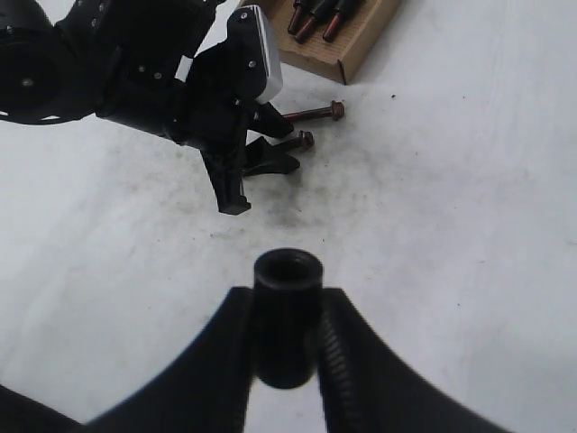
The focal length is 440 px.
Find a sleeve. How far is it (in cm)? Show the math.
Position in the image: (286, 335)
Opposite edges: (283, 389), (289, 248)
Size in the image = sqrt((289 - 283)^2 + (389 - 248)^2) = 141 px
Real size: about 3.6 cm
Depth = focal length * real size / size in the image = 440 * 3.6 / 141 = 11.2 cm
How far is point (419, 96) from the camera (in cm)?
42.7
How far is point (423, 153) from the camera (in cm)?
40.6
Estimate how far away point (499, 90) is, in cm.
40.3
